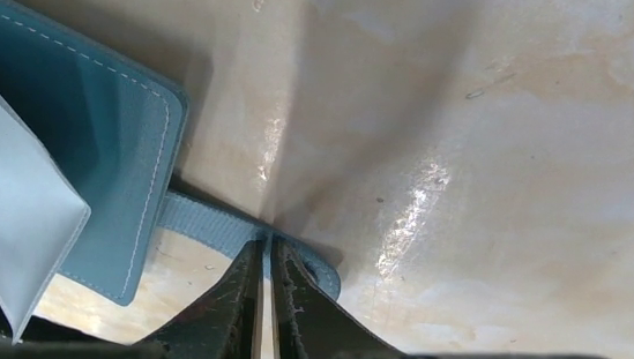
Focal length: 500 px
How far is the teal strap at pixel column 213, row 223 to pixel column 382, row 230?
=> I get 2.0 inches.
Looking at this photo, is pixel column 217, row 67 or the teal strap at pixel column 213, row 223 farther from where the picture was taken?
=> The teal strap at pixel column 213, row 223 is further away.
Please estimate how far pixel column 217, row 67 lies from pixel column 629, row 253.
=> Estimated: 4.2 inches.
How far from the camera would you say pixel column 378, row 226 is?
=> That's 5.3 inches.
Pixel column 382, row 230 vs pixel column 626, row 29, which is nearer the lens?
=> Pixel column 626, row 29 is in front.
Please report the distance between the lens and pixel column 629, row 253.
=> The depth is 4.8 inches.
